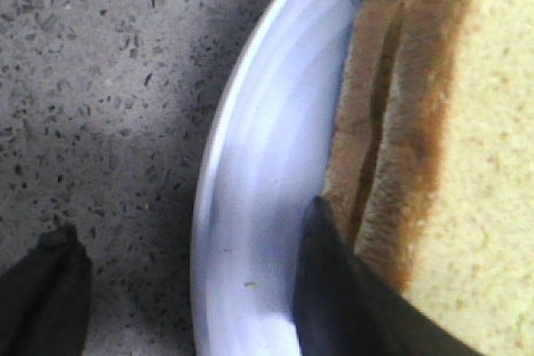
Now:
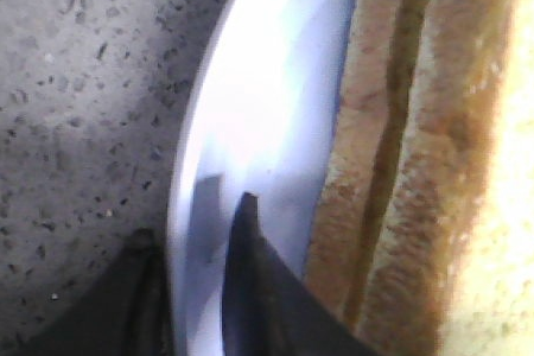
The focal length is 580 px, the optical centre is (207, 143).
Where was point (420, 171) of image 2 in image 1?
[390, 175]
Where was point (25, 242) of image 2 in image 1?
[81, 224]
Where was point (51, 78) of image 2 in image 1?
[109, 98]
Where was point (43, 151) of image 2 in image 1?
[99, 153]
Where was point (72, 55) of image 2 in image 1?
[126, 81]
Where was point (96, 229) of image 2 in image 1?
[136, 219]
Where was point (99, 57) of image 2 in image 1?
[145, 83]
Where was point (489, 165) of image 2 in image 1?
[440, 169]
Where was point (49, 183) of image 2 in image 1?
[102, 179]
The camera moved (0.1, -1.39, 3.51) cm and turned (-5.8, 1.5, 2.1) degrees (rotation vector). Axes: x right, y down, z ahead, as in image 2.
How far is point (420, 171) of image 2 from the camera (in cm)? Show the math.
Match in image 1: (390, 175)
Lens distortion: small
With the camera's turn undone = (390, 175) rotated by (5.8, -1.5, -2.1) degrees = (373, 110)
Disparity in y = 110 - 171 = -61 px
Pixels from centre = 110 - 143 = -33 px
Depth = (focal length * move down - pixels from centre * move ahead) / disparity = (580 * (-1.39) - (-33) * 3.51) / (-61) = (-806.2 - (-115.83)) / (-61) = -690.37 / (-61) = 11.3 cm
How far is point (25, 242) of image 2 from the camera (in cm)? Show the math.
Match in image 1: (81, 224)
Lens distortion: small
With the camera's turn undone = (81, 224) rotated by (5.8, -1.5, -2.1) degrees = (68, 170)
Disparity in y = 170 - 242 = -72 px
Pixels from centre = 170 - 143 = 27 px
Depth = (focal length * move down - pixels from centre * move ahead) / disparity = (580 * (-1.39) - 27 * 3.51) / (-72) = (-806.2 - 94.77) / (-72) = -900.97 / (-72) = 12.5 cm
